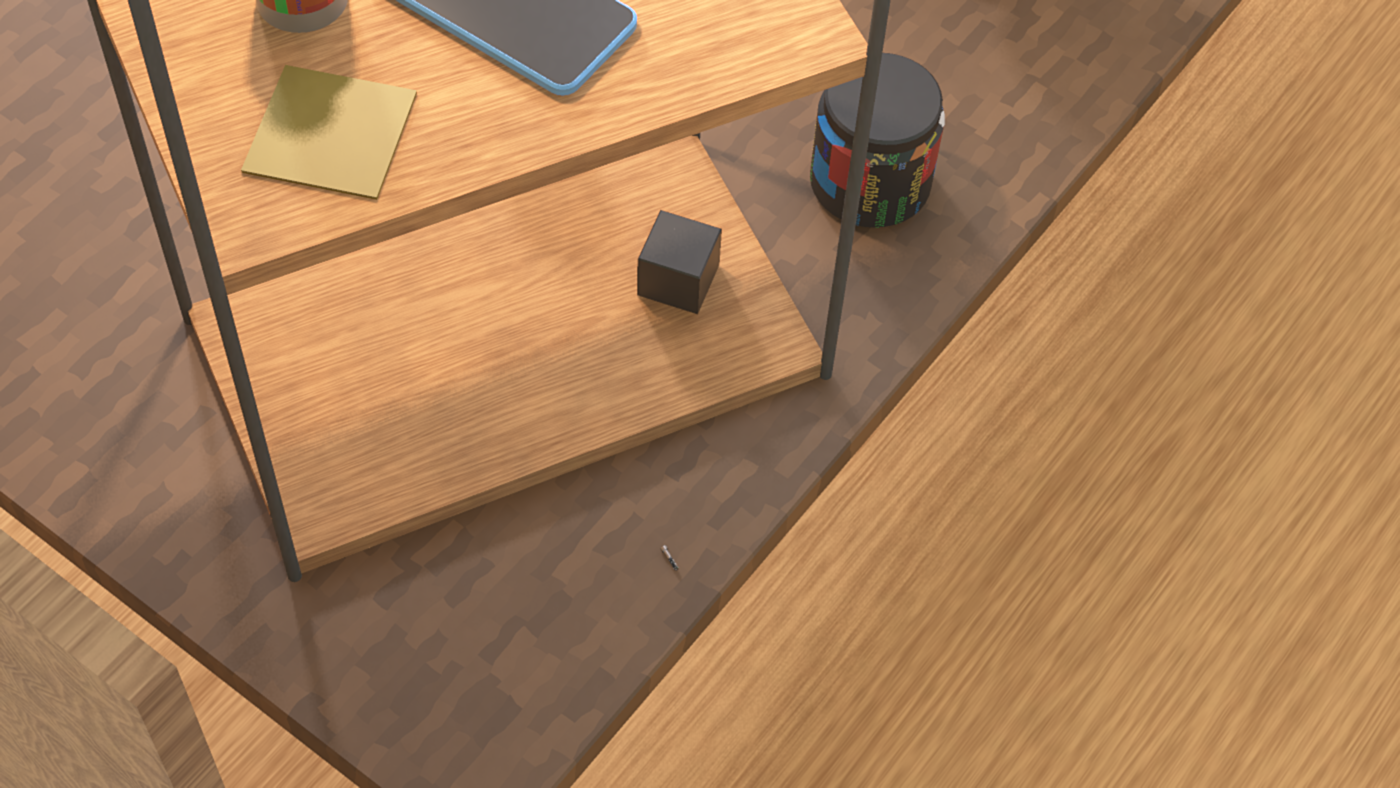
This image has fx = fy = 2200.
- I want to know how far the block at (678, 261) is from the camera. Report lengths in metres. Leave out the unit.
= 1.49
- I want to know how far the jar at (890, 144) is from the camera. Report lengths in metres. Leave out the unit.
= 1.50
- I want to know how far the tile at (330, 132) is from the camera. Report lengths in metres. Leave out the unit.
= 1.19
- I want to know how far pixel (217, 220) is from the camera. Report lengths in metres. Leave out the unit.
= 1.16
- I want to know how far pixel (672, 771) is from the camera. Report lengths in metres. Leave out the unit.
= 2.20
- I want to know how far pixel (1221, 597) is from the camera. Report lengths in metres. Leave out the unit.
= 2.32
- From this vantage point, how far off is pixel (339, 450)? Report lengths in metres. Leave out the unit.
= 1.45
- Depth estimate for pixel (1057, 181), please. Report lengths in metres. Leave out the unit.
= 1.61
